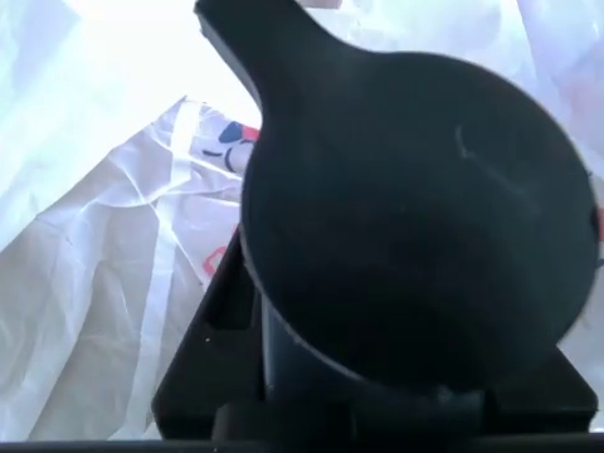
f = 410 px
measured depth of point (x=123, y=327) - 170 mm
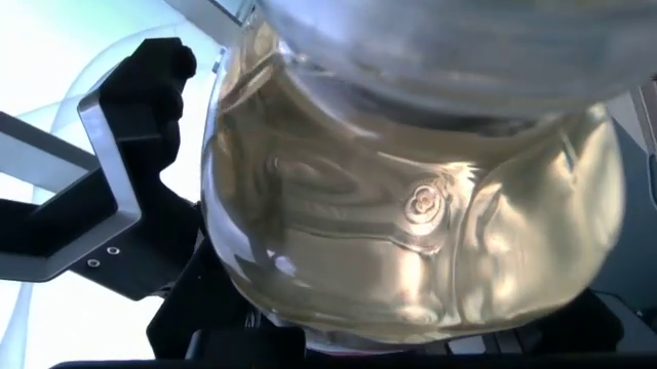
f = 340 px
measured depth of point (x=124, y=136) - 177 mm
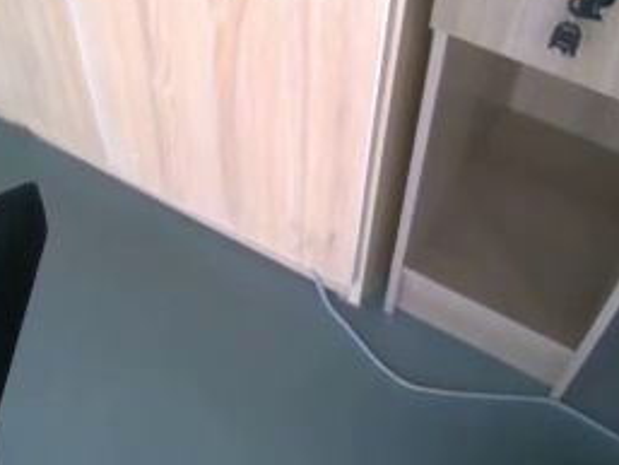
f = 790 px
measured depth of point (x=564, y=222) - 1179 mm
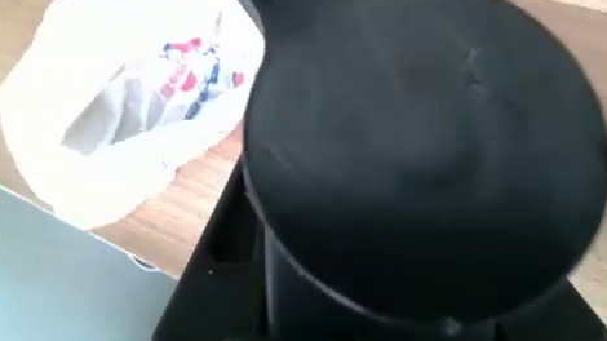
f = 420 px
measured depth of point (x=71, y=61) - 504 mm
